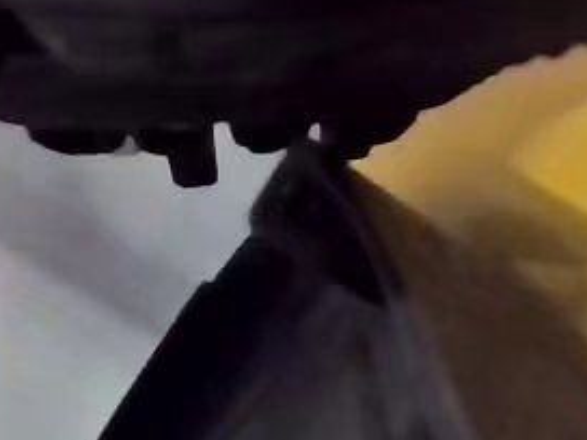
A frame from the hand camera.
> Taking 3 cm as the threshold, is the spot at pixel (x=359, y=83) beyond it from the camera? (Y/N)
Y
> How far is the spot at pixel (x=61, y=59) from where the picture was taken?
About 6.0 cm
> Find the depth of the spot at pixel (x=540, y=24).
About 6.8 cm
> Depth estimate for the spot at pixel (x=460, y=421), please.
About 6.7 cm
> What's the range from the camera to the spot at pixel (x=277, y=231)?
About 11.0 cm
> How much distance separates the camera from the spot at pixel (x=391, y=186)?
About 16.4 cm
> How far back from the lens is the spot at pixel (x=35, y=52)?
About 5.8 cm
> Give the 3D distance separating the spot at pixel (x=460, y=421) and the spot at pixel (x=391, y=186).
About 10.1 cm
